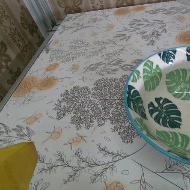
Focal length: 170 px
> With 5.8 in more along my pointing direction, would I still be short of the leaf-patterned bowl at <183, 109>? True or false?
False
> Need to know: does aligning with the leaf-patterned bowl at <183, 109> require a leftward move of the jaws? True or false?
False
